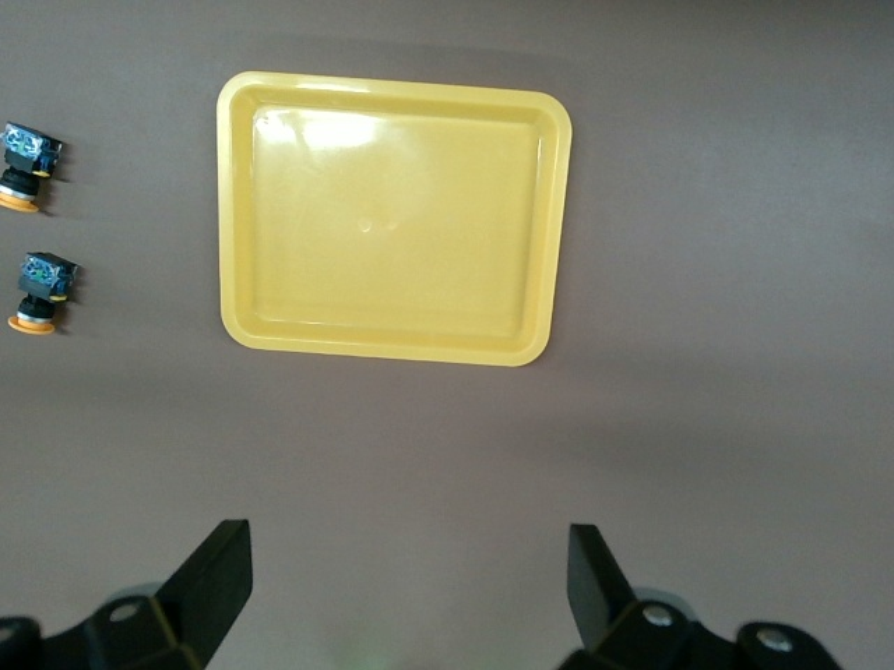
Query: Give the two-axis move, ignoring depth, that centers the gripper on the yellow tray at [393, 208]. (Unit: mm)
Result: left by 44 / up by 145
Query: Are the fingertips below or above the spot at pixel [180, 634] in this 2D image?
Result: above
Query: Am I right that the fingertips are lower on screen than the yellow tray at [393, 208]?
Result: yes
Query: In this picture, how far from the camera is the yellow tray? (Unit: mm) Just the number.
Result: 551
